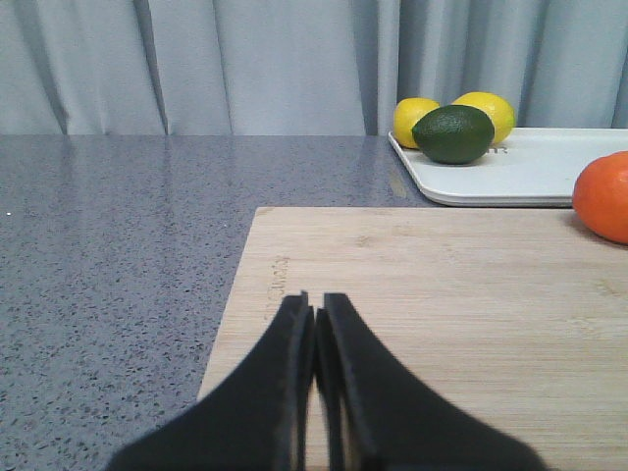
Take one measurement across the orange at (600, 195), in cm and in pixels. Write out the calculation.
Real size ≈ 5.4 cm
Opposite edges: (600, 158), (600, 235)
Apparent size = 235 - 158 = 77 px
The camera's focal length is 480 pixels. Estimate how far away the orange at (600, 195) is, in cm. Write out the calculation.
Depth = focal length · real size / apparent size = 480 · 5.4 / 77 = 33.7 cm
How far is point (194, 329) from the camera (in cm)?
26.3
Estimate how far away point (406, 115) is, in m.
0.588
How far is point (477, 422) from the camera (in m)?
0.066
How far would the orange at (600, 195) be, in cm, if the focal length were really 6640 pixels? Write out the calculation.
Depth = focal length · real size / apparent size = 6640 · 5.4 / 77 = 465.7 cm
